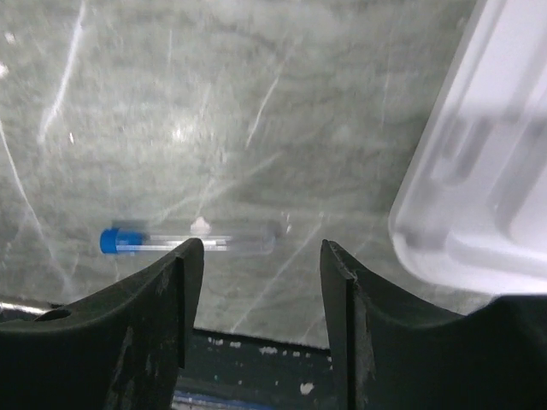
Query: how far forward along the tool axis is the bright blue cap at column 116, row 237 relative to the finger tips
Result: approximately 0.023 metres
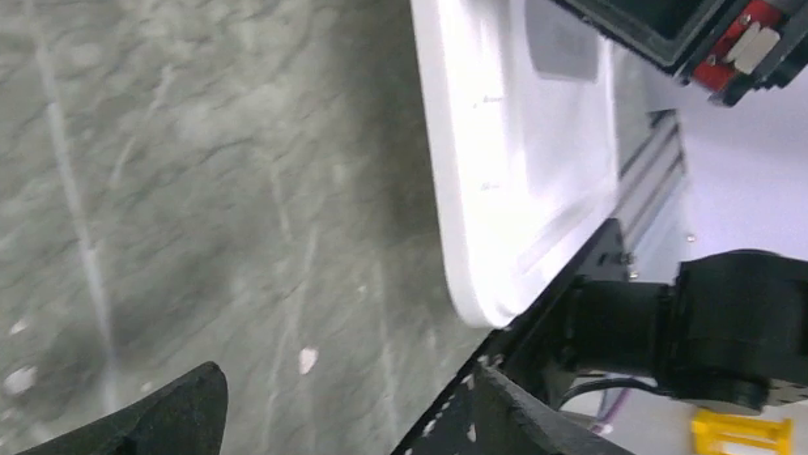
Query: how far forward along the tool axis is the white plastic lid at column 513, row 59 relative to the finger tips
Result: approximately 0.140 metres
